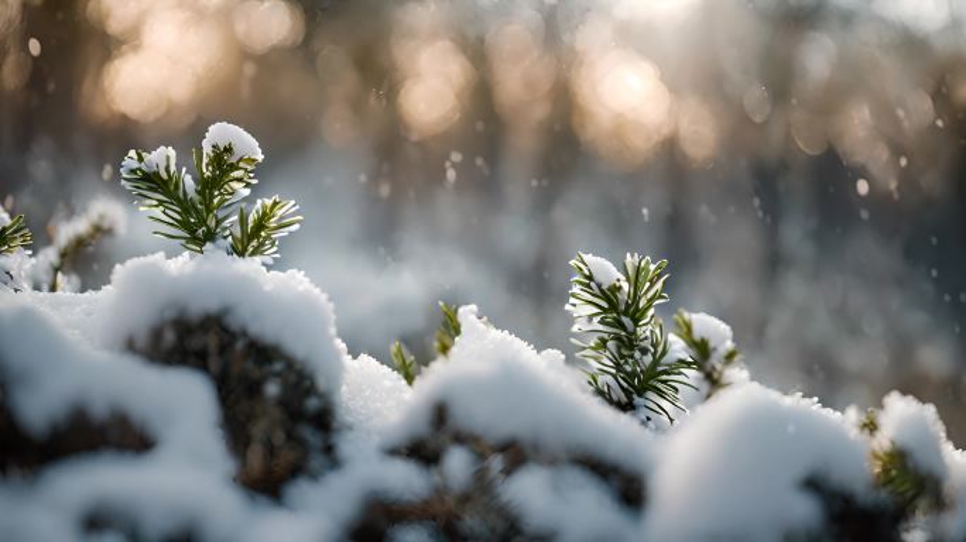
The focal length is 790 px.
the pine sprig at x=209, y=199 width, estimated: 2.8 inches
the pine sprig at x=209, y=199 camera distance: 11.8 inches
